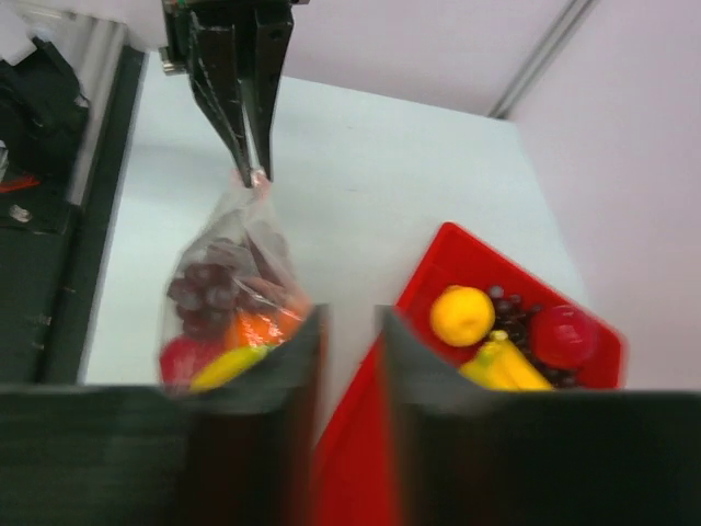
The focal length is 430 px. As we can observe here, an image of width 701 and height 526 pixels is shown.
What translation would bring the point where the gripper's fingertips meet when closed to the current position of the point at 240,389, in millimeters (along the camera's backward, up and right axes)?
(70, -6, -20)

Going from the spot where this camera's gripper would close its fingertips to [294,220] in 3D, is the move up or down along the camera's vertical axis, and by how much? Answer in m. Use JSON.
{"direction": "up", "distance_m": 0.078}

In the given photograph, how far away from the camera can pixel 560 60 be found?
78.5 centimetres

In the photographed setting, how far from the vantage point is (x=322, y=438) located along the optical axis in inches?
15.25

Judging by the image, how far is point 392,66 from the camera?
2.666ft

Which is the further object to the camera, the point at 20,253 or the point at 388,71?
the point at 388,71

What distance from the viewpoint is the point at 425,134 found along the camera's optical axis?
2.571 ft

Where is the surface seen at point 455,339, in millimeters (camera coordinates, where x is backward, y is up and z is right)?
(-526, -90, 122)

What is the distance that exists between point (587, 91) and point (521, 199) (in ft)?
0.684

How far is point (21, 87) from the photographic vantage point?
399mm

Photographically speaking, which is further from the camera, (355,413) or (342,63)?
(342,63)

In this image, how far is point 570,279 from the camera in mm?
705

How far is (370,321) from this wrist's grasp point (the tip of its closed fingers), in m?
0.401

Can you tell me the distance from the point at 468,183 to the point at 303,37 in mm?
384

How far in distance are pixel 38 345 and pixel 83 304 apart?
0.189 feet

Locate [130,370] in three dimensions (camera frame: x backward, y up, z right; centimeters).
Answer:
(-43.2, -10.7, -22.8)

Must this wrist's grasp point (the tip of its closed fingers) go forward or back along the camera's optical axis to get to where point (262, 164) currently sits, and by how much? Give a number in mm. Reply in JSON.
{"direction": "forward", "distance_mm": 158}

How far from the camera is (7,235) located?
0.458m

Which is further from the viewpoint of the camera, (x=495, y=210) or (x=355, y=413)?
(x=495, y=210)

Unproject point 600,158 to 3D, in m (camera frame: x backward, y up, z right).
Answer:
(-0.693, 0.175, 0.401)

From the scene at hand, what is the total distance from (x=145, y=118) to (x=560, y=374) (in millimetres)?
660

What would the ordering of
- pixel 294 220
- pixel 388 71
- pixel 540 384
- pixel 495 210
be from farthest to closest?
pixel 388 71 → pixel 495 210 → pixel 294 220 → pixel 540 384

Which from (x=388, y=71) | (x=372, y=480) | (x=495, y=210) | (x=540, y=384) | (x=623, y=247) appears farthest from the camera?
(x=388, y=71)

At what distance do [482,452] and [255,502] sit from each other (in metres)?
0.035

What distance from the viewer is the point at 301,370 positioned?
0.089m

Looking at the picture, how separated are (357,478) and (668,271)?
49.6 cm

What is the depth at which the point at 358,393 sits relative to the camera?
416 millimetres
